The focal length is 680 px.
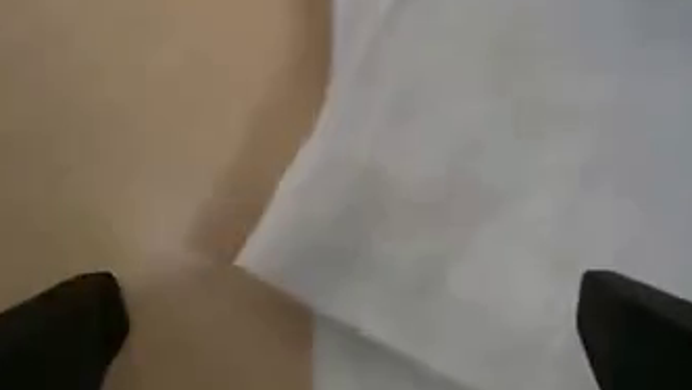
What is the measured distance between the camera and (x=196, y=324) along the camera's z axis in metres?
0.113

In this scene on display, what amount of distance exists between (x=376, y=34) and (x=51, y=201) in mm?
64

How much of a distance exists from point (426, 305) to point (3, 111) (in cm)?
7.9

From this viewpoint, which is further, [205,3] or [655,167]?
[655,167]

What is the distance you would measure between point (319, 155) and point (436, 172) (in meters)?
0.023

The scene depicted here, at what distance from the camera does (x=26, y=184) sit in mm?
100

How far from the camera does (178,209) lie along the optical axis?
0.364 ft

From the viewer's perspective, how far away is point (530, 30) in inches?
5.41

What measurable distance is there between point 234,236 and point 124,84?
0.103ft

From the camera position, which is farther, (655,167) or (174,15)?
(655,167)

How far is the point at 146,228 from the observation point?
109 millimetres

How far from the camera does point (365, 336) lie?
12.3cm

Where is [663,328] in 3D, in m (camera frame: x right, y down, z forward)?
(0.040, 0.017, 0.090)

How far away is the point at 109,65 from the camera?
4.12 inches

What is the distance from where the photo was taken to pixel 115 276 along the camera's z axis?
107 millimetres

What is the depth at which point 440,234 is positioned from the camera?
12.7cm

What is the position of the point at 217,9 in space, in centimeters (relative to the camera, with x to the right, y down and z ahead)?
(-2.2, -3.1, 11.2)

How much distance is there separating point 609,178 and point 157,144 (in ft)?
0.301

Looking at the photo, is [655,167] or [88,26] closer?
[88,26]

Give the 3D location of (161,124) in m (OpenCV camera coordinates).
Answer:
(-0.031, -0.012, 0.109)

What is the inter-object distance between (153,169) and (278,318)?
0.034 metres
